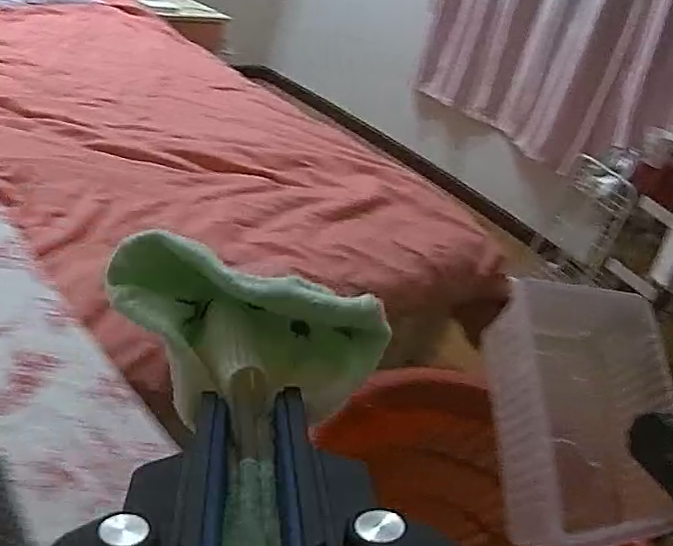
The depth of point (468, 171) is 2683 millimetres.
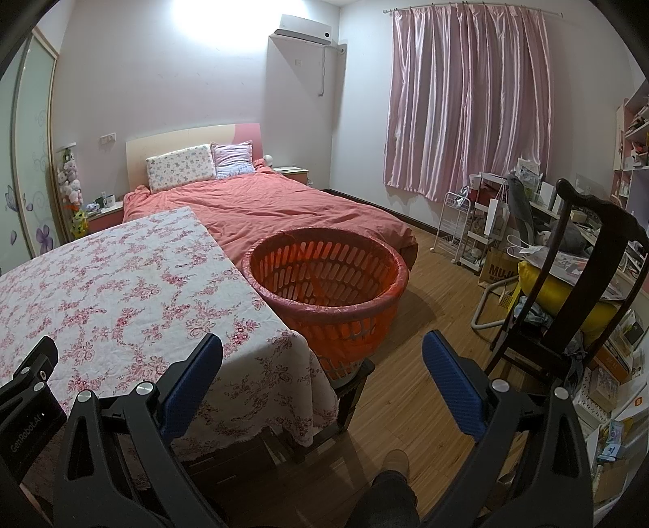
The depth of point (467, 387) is 67 millimetres.
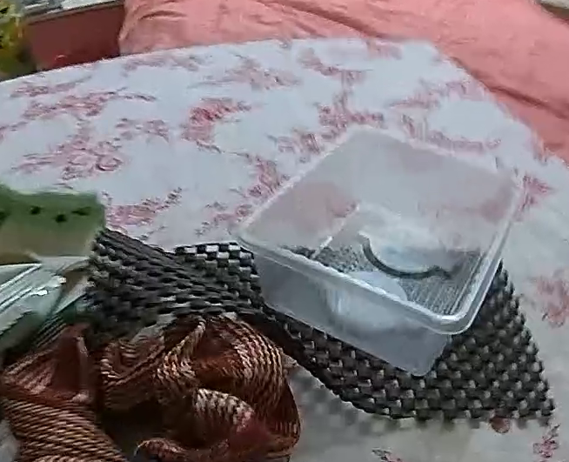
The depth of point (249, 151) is 271 millimetres.
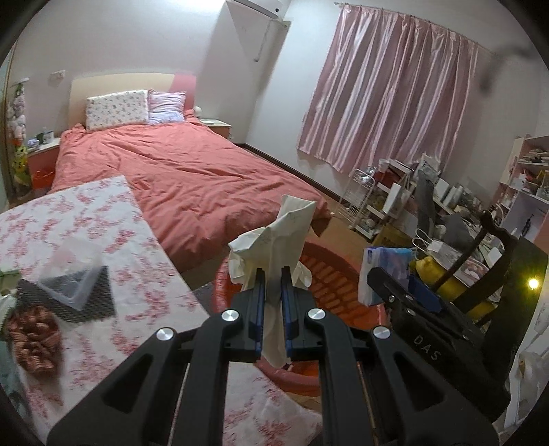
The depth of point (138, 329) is 169 millimetres.
